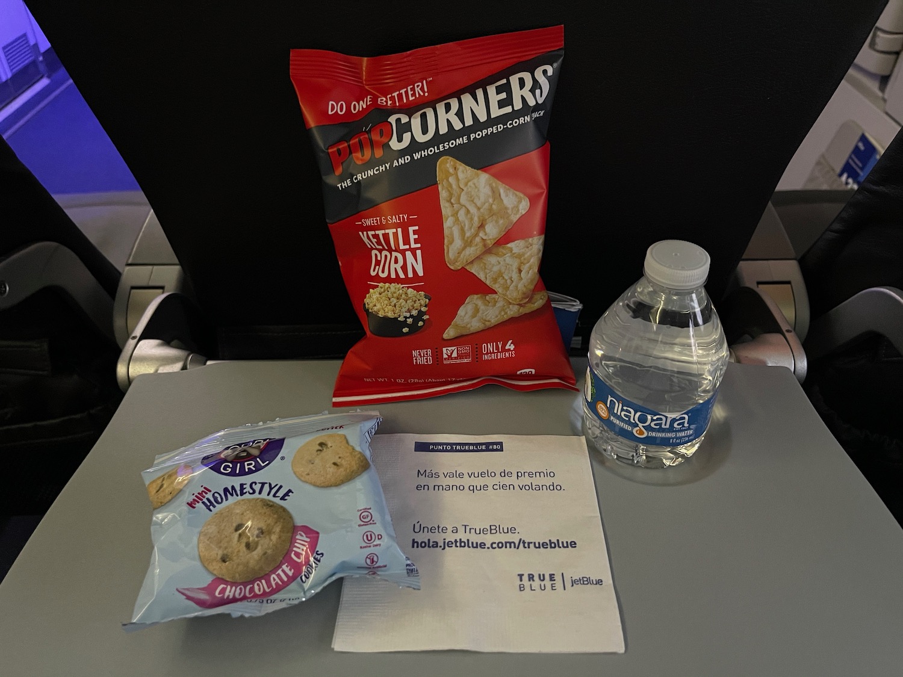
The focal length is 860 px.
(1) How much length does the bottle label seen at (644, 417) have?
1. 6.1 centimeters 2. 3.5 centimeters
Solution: 1.
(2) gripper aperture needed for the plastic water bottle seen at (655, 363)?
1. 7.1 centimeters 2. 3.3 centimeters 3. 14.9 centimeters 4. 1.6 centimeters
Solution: 1.
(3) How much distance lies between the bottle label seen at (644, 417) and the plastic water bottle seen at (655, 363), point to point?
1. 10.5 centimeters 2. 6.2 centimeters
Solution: 2.
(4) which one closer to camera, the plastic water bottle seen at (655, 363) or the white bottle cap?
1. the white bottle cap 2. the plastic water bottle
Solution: 1.
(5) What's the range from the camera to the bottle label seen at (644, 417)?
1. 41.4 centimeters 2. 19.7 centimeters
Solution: 1.
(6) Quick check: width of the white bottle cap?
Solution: 2.9 centimeters.
